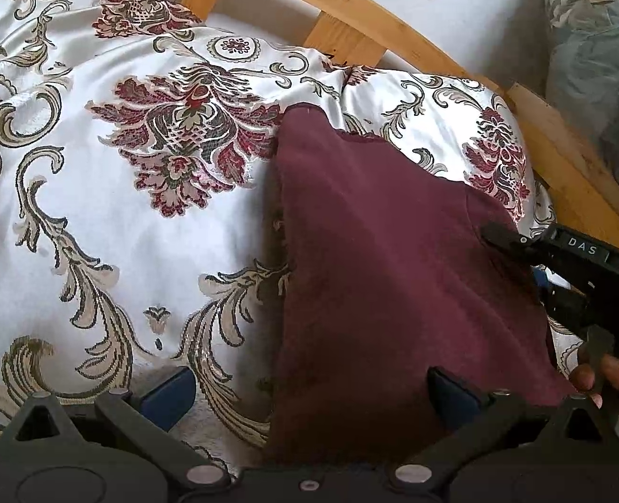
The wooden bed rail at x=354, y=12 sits 0.426 metres from the camera.
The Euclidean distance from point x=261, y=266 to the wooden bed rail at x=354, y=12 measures 0.424 metres.
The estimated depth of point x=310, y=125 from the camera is 0.261 metres.
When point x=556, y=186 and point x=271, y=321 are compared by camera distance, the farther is point x=556, y=186.
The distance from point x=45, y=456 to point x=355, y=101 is 0.412 metres.
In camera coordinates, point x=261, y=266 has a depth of 0.217 metres.
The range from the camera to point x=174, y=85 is 0.270 metres.
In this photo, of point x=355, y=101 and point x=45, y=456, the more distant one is point x=355, y=101.
